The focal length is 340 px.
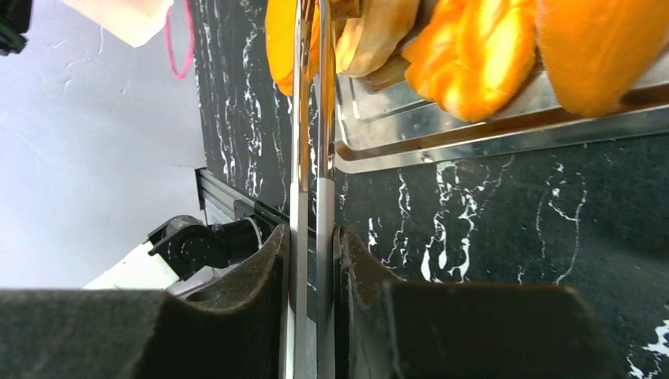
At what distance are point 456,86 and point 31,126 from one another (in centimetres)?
70.2

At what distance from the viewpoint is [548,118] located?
177 millimetres

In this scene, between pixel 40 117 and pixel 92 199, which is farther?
pixel 92 199

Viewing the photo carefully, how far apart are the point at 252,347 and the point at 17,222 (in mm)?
749

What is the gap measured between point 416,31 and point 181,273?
1.294 ft

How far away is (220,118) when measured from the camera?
59.6 centimetres

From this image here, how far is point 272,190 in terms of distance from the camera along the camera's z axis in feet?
1.56

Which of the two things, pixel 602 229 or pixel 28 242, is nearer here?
pixel 602 229

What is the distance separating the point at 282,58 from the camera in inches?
10.60

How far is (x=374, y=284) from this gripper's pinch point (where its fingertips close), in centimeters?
7.0

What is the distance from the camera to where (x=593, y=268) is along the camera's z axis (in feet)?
0.58

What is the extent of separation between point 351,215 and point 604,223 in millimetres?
208

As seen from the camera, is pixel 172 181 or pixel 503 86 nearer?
pixel 503 86

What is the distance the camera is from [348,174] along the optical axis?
33.1cm

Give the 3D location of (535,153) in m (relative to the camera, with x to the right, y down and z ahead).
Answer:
(0.113, -0.022, 0.191)

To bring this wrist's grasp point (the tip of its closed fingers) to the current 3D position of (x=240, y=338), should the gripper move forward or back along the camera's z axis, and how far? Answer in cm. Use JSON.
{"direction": "back", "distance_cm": 8.3}

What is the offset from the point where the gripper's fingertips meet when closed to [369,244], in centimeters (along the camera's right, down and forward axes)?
(4.1, 3.2, 17.6)

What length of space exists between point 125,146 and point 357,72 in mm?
599

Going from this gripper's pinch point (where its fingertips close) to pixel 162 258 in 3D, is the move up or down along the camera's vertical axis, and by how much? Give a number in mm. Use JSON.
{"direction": "down", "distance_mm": 65}

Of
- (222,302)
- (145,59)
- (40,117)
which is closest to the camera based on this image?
(222,302)

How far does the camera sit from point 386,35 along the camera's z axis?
0.22 metres

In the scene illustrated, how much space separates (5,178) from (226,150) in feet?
1.22

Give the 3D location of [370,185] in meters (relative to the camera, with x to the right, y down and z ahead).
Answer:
(0.032, -0.006, 0.309)

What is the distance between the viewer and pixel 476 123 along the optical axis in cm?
21.3

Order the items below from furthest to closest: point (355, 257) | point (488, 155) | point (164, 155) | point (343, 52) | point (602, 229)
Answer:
point (164, 155)
point (343, 52)
point (488, 155)
point (602, 229)
point (355, 257)

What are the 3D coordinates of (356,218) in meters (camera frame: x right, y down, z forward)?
(0.021, 0.024, 0.333)

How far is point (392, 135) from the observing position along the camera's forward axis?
273 mm
